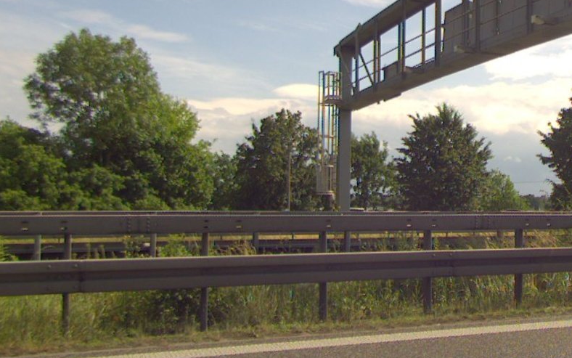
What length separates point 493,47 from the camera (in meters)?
18.7

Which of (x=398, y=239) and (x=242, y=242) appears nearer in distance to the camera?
(x=242, y=242)

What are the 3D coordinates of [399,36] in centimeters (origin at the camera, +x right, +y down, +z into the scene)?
(377, -454, 2351)

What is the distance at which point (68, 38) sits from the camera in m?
32.7

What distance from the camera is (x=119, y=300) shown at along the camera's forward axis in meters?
8.50

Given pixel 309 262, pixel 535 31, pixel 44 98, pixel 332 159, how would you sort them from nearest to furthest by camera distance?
1. pixel 309 262
2. pixel 535 31
3. pixel 332 159
4. pixel 44 98

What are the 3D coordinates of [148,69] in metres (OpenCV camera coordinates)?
(-6.41, -5.08, 36.59)

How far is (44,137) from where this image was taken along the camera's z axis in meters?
32.3

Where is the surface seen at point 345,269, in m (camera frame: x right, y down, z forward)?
(0.66, 0.96, 7.92)

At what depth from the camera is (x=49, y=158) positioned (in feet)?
101

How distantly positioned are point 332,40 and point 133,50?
9.90 metres

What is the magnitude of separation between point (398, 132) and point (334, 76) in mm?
15943

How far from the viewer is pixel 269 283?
8925 millimetres

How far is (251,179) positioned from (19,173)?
17.2 meters

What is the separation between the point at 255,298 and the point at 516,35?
11627 millimetres

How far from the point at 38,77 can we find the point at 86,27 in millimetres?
2823

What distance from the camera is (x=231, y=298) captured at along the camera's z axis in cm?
840

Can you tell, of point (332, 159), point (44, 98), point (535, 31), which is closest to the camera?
point (535, 31)

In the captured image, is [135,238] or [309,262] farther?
[135,238]

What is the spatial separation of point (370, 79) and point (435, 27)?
3.66 metres

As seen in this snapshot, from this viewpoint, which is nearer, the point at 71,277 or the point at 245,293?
the point at 71,277

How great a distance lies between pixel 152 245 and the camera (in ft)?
28.4

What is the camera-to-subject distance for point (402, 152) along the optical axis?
45444 millimetres
